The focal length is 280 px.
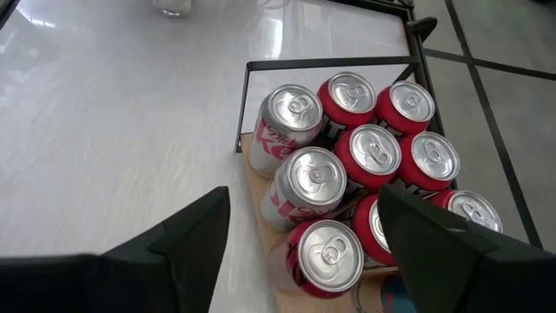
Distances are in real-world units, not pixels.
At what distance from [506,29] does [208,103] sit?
285.2 cm

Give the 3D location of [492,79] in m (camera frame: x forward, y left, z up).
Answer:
(1.980, -1.518, 0.551)

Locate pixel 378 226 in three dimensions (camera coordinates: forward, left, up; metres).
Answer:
(0.242, -0.086, -0.059)

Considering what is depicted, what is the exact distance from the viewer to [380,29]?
2.082 feet

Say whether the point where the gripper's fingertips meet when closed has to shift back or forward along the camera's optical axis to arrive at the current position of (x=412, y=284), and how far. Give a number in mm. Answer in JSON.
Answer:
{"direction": "back", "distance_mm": 22}

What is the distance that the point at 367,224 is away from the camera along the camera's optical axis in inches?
9.61

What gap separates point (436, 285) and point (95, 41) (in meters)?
0.57

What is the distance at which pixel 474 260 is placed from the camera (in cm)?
6.3

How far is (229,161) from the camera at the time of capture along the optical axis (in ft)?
1.40

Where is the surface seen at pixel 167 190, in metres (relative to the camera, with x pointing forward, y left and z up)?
(0.388, 0.152, -0.046)

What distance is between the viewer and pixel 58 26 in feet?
1.53

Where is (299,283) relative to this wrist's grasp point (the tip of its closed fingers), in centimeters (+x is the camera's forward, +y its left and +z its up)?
(11.2, -0.6, -8.0)

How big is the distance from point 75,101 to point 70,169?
0.11m

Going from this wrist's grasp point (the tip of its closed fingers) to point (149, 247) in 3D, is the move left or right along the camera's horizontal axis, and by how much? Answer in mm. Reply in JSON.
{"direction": "left", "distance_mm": 39}

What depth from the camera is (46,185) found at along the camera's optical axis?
14.14 inches

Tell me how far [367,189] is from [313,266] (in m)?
0.10

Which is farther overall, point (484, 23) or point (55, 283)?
point (484, 23)

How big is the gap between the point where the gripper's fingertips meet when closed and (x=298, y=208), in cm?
14.2

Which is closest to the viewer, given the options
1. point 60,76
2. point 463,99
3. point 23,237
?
point 23,237

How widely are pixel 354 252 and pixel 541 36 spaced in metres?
3.21

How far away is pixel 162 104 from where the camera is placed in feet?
1.45

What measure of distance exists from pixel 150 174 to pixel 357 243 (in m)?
0.29

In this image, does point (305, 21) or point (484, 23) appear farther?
point (484, 23)

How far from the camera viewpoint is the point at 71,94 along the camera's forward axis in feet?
1.38

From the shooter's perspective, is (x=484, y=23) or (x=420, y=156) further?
(x=484, y=23)

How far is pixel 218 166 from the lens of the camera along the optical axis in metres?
0.42

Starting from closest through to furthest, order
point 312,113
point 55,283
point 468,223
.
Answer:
point 55,283 → point 468,223 → point 312,113
